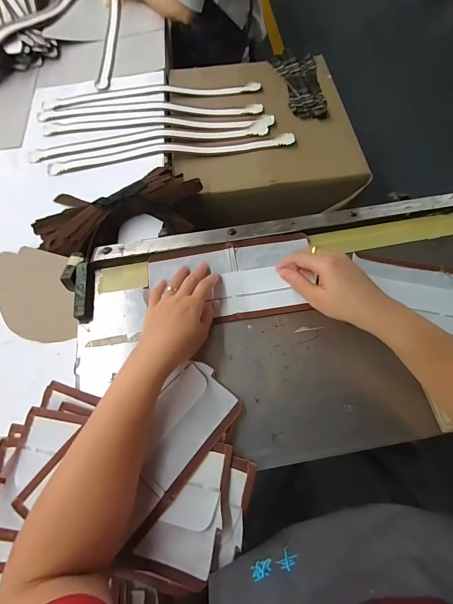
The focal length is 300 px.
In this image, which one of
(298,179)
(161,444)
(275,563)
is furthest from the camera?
(298,179)

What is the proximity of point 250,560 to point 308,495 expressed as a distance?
185mm

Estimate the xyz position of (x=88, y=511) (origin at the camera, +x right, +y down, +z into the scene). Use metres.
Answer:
(-0.118, 0.178, 0.258)

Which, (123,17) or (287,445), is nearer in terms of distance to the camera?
(287,445)

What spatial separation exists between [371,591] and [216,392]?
0.208 metres

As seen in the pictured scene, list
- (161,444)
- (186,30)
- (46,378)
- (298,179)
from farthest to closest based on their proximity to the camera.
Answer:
(186,30) > (298,179) > (46,378) > (161,444)

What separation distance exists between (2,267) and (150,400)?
0.497 meters

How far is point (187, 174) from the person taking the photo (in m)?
0.675

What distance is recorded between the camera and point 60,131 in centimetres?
75.5

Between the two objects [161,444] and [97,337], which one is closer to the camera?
[161,444]

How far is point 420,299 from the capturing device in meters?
0.384

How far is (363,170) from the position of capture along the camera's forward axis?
2.130 feet

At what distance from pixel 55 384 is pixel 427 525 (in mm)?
391

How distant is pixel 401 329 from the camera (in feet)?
1.009

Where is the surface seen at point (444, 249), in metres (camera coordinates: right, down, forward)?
(0.312, -0.075, 0.421)

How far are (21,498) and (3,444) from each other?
61 mm

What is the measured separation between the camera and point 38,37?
0.875m

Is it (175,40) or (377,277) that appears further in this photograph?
(175,40)

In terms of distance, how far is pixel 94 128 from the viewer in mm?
753

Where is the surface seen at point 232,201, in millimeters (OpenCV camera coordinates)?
(14, -227, 673)

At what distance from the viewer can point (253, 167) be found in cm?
67.6

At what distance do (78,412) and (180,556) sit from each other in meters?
0.184

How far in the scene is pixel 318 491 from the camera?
399mm
